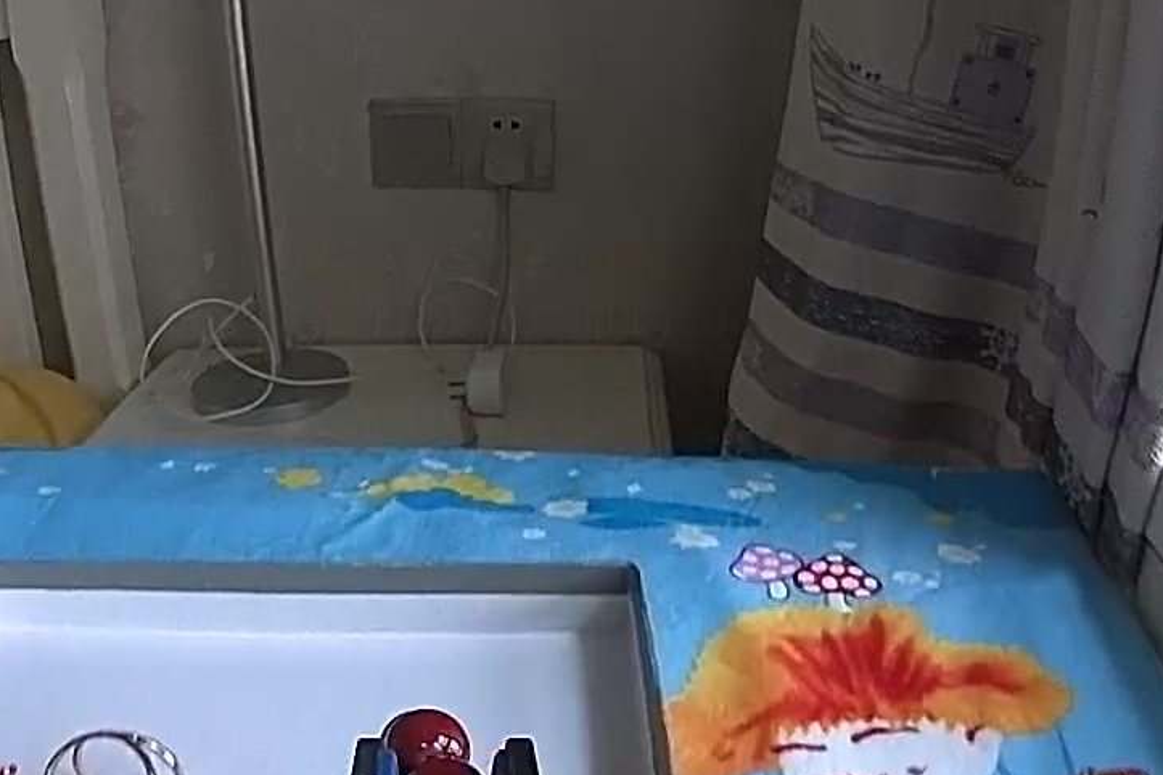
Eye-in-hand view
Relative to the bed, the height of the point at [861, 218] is eight centimetres.
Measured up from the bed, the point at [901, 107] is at fifteen centimetres.
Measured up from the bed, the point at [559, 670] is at zero centimetres.
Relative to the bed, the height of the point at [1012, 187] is eleven centimetres.
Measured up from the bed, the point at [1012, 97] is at seventeen centimetres.
